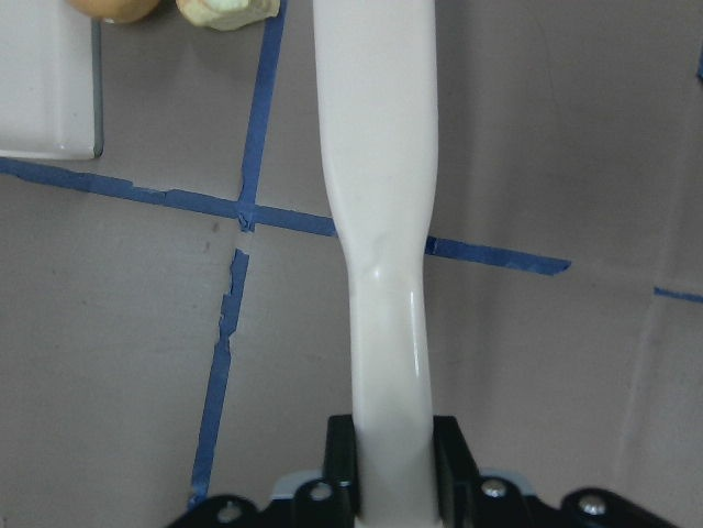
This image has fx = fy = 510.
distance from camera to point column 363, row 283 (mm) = 154
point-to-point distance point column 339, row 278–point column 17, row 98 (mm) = 197
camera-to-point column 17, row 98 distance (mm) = 270
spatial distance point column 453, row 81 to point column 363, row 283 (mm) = 174
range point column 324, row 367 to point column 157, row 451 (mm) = 103
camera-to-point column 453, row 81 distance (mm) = 281
